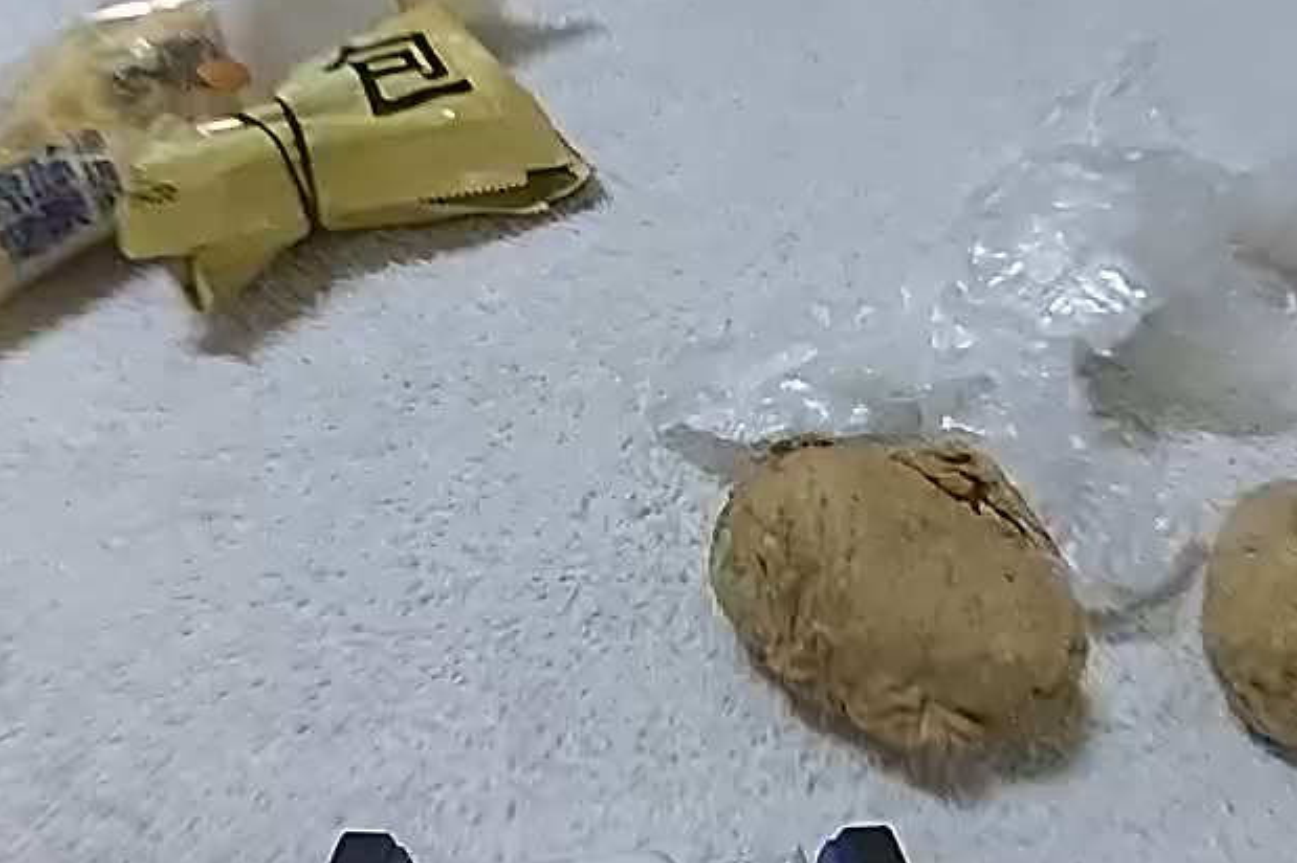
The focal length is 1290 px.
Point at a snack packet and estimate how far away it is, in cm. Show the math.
Location: (405, 126)
Endpoints: (159, 258), (522, 89)
Size in pixels = √((522 - 159)² + (258 - 89)²) = 400 px
True size ≈ 5.9 cm
Distance = focal length · true size / size in pixels = 1290 · 5.9 / 400 = 19.0 cm
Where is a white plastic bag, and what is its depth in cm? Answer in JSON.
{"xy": [1115, 288], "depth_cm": 14.1}
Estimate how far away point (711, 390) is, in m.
0.16
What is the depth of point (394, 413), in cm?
16.6
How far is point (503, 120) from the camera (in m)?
0.18
